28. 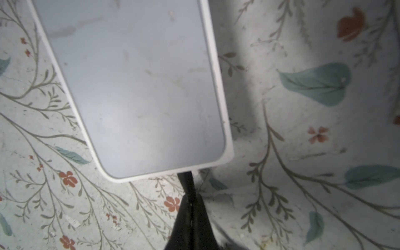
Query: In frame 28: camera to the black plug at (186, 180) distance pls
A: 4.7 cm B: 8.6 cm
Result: B: 8.6 cm
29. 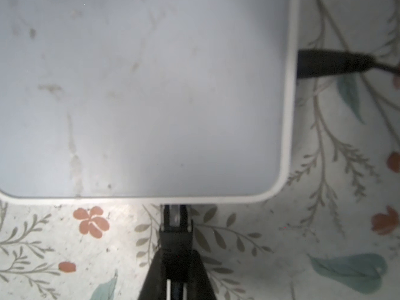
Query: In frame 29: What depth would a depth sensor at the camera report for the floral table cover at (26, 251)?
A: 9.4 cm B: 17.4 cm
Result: A: 9.4 cm
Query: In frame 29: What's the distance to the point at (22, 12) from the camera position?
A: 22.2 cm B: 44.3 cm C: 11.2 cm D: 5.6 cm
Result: D: 5.6 cm
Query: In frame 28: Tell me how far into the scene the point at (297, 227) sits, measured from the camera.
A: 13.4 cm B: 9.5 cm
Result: B: 9.5 cm
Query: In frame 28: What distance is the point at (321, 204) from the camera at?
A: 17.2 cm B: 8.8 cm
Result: B: 8.8 cm
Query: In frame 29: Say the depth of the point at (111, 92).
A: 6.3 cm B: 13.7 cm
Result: A: 6.3 cm
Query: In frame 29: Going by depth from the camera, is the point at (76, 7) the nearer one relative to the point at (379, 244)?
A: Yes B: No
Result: A: Yes
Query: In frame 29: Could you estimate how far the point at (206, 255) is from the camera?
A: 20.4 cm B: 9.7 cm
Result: B: 9.7 cm
